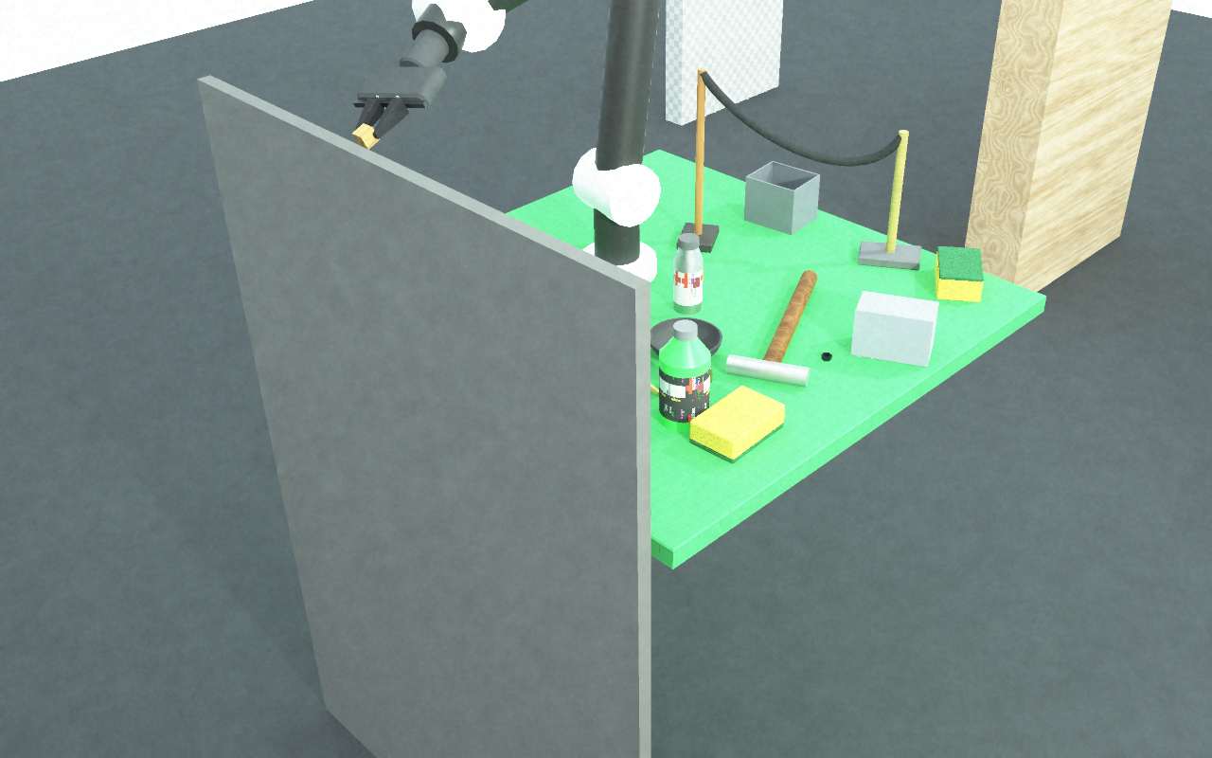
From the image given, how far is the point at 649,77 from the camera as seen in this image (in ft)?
5.879

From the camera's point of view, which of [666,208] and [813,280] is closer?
[813,280]

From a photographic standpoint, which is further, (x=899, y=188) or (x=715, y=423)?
(x=899, y=188)

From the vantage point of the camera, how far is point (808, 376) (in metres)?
1.694

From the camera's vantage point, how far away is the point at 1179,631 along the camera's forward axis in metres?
2.466

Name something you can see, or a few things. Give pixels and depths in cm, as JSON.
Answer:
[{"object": "sponge", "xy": [737, 424], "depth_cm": 157.0}, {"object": "block", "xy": [365, 136], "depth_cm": 160.1}]

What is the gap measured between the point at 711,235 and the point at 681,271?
23.8 cm

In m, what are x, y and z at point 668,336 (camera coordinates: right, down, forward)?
(0.089, -0.060, 1.793)

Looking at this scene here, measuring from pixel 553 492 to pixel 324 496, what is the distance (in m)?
0.628

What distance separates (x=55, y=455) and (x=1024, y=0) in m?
2.598

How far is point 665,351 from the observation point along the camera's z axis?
1.581m

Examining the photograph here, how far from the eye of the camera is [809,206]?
2.086 metres

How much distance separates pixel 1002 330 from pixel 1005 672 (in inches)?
33.80

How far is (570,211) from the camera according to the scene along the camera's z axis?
2163mm

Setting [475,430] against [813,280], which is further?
[813,280]

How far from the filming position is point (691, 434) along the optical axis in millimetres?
1586

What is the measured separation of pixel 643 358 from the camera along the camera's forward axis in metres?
1.231

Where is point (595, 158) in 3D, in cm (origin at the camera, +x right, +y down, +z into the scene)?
(-1.6, -32.5, 186.5)
